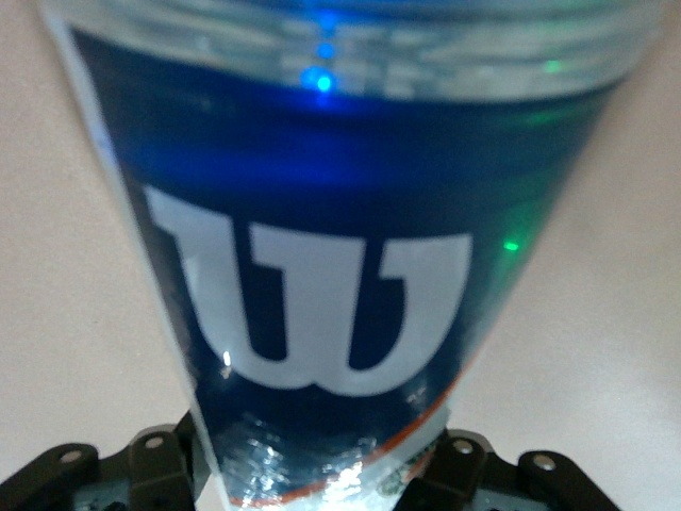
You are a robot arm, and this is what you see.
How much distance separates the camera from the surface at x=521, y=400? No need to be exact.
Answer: 22 cm
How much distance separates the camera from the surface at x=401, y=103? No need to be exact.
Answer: 10 cm
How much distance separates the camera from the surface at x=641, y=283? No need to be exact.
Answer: 16 cm
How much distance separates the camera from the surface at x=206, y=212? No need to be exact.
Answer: 12 cm
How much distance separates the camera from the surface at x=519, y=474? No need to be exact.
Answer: 10 cm
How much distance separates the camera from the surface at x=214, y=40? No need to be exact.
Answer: 9 cm
